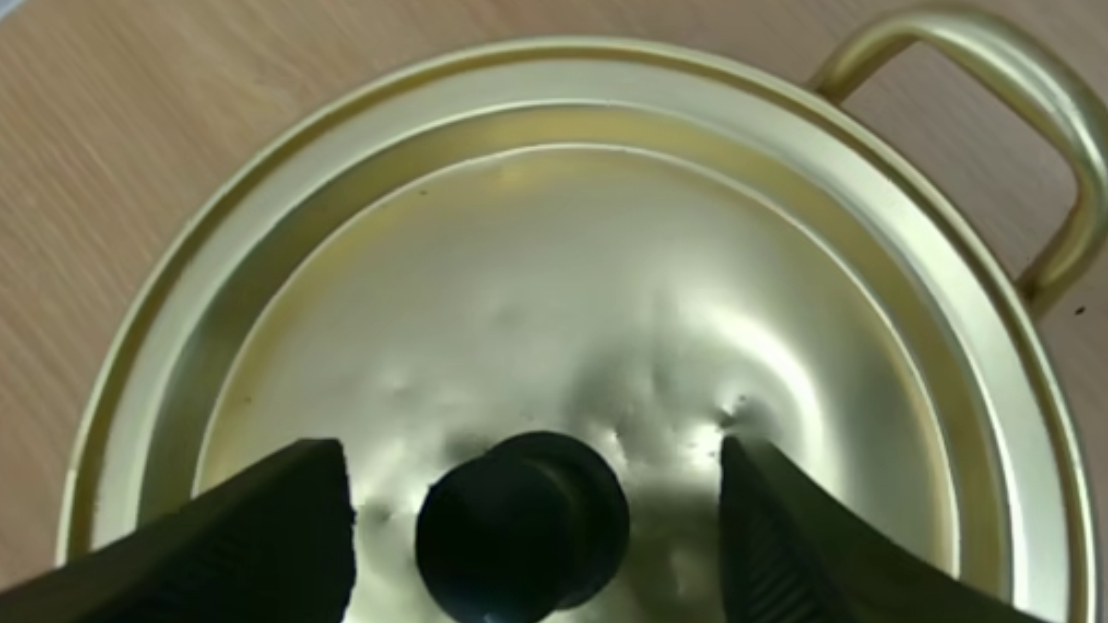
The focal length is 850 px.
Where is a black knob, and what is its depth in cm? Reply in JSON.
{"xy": [523, 525], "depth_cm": 11.6}
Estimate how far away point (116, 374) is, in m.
0.158
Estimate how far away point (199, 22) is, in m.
0.254
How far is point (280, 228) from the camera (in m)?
0.159
